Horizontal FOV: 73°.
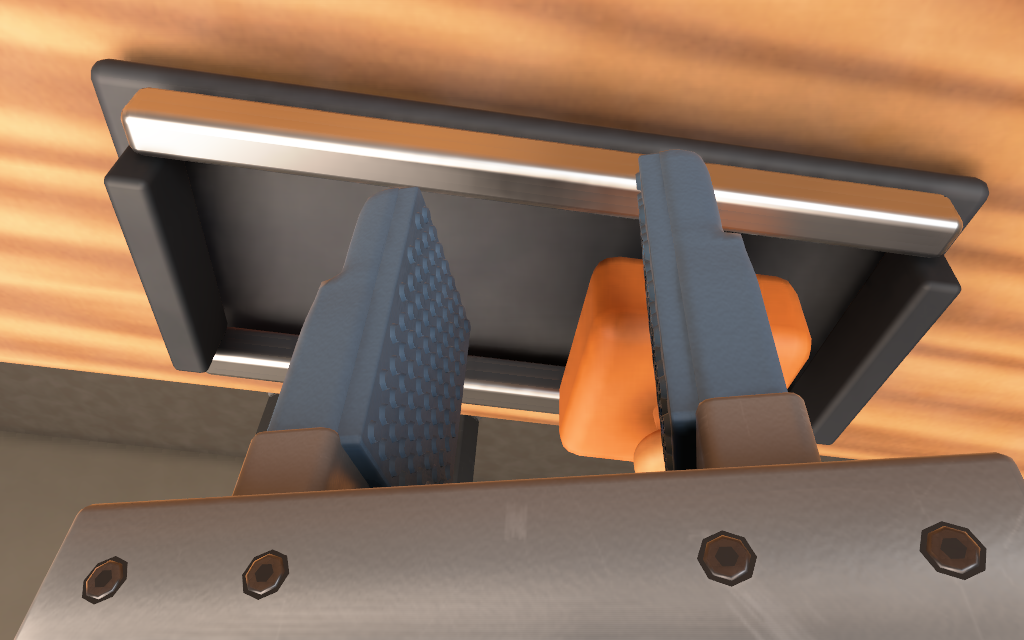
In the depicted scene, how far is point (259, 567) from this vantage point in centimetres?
6.8

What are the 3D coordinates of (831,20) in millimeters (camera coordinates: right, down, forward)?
(71, -66, 154)

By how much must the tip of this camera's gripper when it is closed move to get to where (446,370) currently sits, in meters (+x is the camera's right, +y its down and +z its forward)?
(-0.018, 0.022, -0.006)

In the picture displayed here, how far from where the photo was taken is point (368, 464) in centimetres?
8.9

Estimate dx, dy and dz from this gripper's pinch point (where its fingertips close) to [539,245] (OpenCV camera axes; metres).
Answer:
(0.002, -0.008, 0.060)

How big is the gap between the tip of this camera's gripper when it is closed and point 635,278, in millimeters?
36

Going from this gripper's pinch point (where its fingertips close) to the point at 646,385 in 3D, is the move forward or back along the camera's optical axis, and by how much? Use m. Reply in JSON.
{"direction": "forward", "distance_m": 0.032}

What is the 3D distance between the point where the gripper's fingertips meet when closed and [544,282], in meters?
0.070

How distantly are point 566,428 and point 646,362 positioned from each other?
0.036m

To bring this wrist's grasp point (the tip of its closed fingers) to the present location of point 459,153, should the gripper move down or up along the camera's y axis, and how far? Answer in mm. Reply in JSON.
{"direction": "up", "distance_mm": 24}

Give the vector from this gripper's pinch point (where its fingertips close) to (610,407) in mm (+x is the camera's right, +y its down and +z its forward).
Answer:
(18, 34, 39)

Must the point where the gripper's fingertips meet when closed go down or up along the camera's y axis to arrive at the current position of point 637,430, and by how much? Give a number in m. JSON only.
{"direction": "down", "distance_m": 0.041}

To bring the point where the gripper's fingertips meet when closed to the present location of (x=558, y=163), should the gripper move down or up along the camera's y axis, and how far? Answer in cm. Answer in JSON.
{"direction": "up", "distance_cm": 2.2}

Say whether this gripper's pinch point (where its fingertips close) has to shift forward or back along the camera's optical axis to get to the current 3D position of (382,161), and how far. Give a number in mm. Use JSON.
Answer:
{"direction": "forward", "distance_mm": 22}

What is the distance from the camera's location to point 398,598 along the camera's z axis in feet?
0.208

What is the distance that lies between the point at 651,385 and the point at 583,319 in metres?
0.023

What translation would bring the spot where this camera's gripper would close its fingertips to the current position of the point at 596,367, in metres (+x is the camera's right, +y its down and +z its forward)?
(0.013, 0.024, 0.029)

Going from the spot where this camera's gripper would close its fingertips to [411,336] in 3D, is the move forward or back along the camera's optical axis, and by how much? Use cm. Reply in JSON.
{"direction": "back", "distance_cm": 2.4}

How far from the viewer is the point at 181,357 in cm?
19.5
